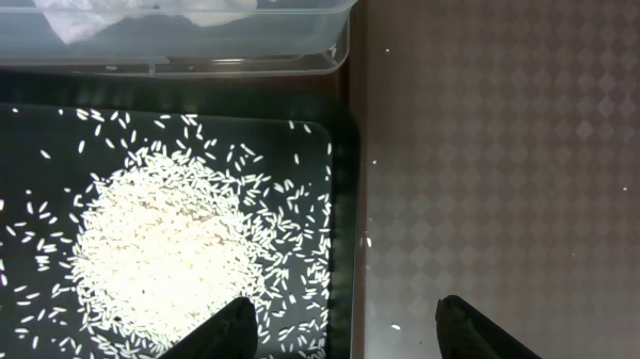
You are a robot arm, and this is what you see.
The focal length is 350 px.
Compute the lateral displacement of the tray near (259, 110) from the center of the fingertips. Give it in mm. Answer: Left: 51 mm.
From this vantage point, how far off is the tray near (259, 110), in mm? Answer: 211 mm.
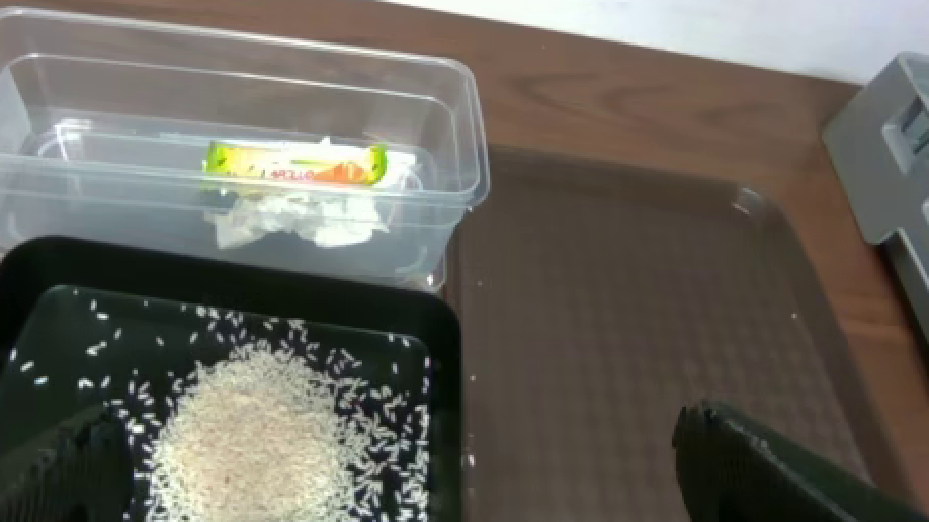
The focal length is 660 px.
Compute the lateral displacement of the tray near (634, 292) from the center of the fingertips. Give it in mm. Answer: Right: 176 mm.
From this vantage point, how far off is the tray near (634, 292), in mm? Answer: 493 mm.
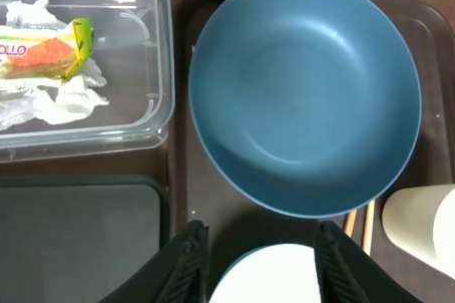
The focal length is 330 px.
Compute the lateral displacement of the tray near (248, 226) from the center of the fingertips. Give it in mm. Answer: Left: 10 mm.
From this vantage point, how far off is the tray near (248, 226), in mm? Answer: 285 mm.
